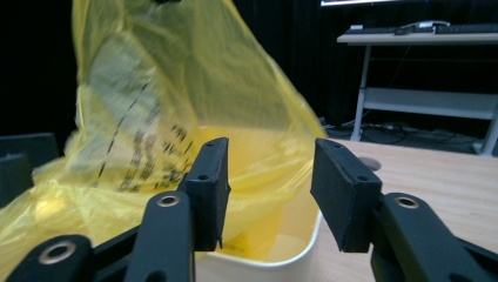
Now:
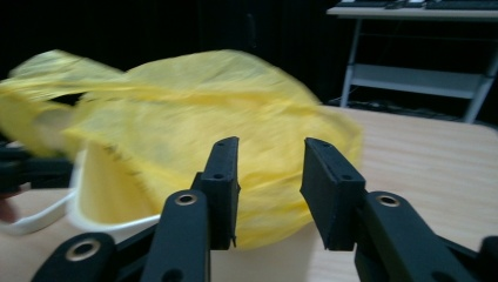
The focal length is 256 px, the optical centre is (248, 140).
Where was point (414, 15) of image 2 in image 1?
[423, 41]
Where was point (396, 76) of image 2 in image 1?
[409, 99]
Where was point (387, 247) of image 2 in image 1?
on the gripper
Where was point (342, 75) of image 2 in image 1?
[354, 99]
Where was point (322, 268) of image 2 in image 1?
out of view
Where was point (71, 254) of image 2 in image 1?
on the gripper
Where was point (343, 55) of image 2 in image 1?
[354, 80]
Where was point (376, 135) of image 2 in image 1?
[404, 173]
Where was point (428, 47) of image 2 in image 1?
[440, 69]
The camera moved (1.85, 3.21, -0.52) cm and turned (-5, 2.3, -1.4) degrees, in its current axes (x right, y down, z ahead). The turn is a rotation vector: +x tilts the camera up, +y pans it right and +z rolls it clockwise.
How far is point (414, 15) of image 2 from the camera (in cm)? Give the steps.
Same point in image 1: (423, 41)
Lens distortion: small
Corrected for the turn = (423, 41) rotated by (5, -2.3, 1.4) degrees = (417, 22)
Disparity in y = 22 - 15 = 7 px, too small to triangulate
Depth by eye ≈ 116.8 cm
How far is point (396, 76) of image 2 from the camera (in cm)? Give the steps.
Same point in image 1: (409, 99)
Lens distortion: small
Corrected for the turn = (409, 99) rotated by (5, -2.3, 1.4) degrees = (399, 81)
Disparity in y = 81 - 76 = 5 px, too small to triangulate
Depth by eye ≈ 165.6 cm
